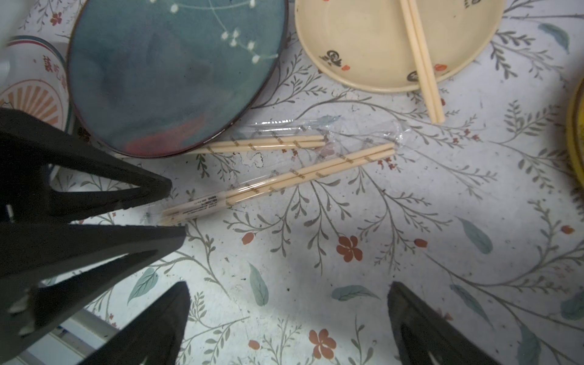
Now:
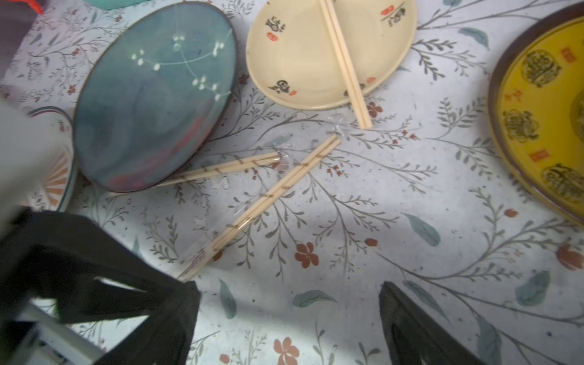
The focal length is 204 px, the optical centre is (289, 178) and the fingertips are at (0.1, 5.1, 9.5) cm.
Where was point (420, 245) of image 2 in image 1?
[472, 251]
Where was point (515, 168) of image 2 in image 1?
out of view
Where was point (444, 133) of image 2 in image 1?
[509, 139]
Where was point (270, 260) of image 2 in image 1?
[309, 250]
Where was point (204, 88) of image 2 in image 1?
[237, 45]
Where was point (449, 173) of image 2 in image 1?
[509, 182]
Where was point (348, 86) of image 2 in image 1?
[420, 70]
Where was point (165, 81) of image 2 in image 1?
[185, 28]
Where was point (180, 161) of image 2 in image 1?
[208, 132]
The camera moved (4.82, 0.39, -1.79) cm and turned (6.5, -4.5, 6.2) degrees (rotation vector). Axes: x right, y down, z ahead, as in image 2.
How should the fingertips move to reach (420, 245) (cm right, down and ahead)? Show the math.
Match in image 1: (472, 251)
Lens distortion: small
Without the rotation = (472, 251) rotated by (-6.5, 4.5, -6.2) degrees = (522, 261)
Shift in x = 522 - 420 = 102 px
Pixels from centre = 522 - 289 = 233 px
Depth = (focal length * move right - pixels from centre * move ahead) / shift = (204 * 4.82 - 233 * (-1.79)) / 102 = (983.28 - (-417.07)) / 102 = 1400.35 / 102 = 13.7 cm
Right of the camera ≈ 8.8 cm
Down from the camera ≈ 4.2 cm
From the fingertips = (right, down, depth) - fingertips = (8.8, 4.2, 13.7) - (0.1, 5.1, 9.5) = (8.7, -0.9, 4.2) cm
Would the fingertips close on that exact spot? no
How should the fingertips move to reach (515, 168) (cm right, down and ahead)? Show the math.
Match in image 1: out of view, so can't triangulate
Depth ≈ 12.0 cm
Right of the camera = (x - centre x) * depth / focal length = (515 - 289) * 12.0 / 204 = 13.3 cm
Down from the camera = (y - centre y) * depth / focal length = (168 - 178) * 12.0 / 204 = -0.6 cm
From the fingertips = (right, down, depth) - fingertips = (13.3, -0.6, 12.0) - (0.1, 5.1, 9.5) = (13.2, -5.7, 2.5) cm
Would the fingertips close on that exact spot? no
